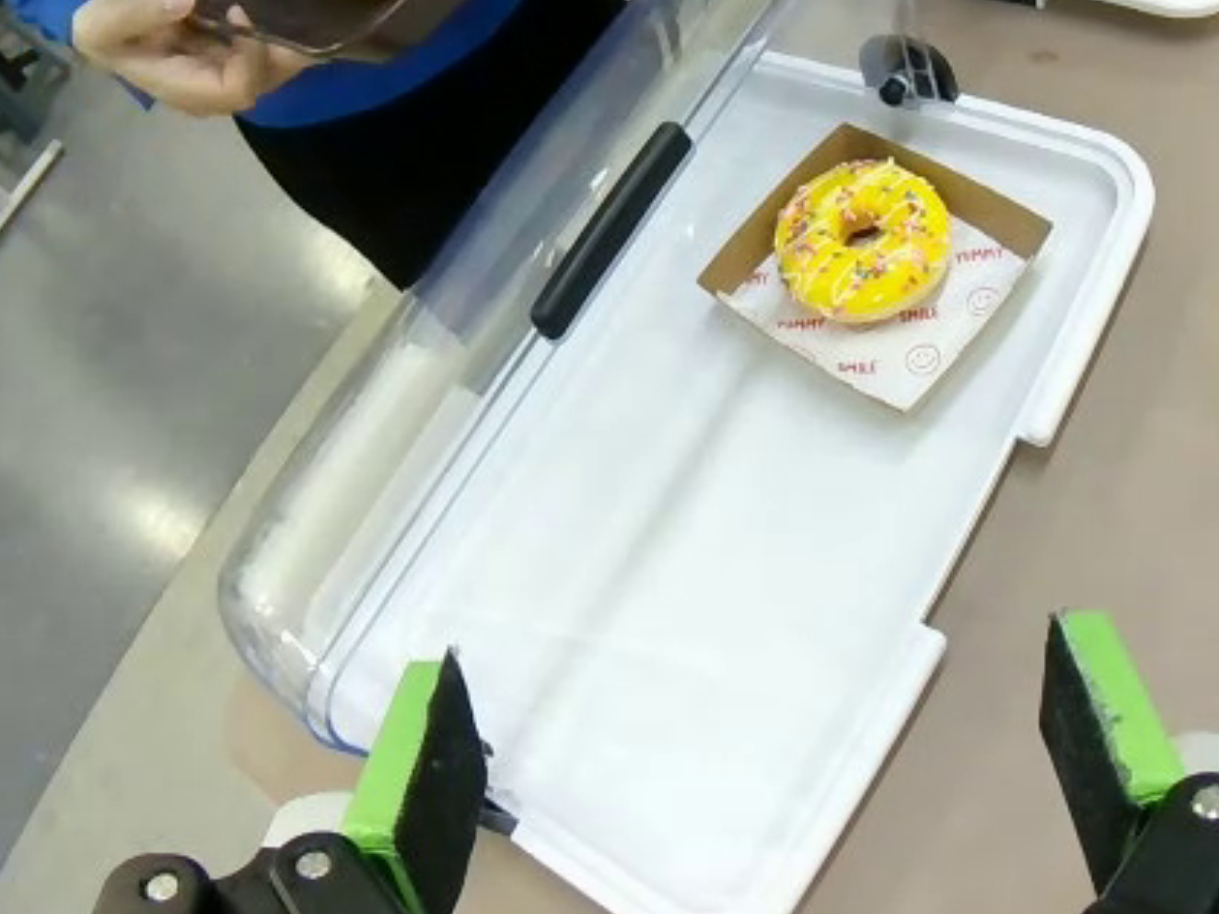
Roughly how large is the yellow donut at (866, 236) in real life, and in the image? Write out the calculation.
Real size: about 9.3 cm
Opposite edges: (784, 281), (942, 202)
Apparent size = sqrt((942 - 784)^2 + (281 - 202)^2) = 177 px
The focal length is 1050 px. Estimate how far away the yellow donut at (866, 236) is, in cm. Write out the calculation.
Distance = focal length * real size / apparent size = 1050 * 9.3 / 177 = 55.2 cm
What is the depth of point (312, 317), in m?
2.00
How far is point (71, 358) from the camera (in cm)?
219.5
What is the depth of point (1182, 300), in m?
0.50
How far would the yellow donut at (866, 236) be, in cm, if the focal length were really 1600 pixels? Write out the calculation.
Distance = focal length * real size / apparent size = 1600 * 9.3 / 177 = 84.1 cm
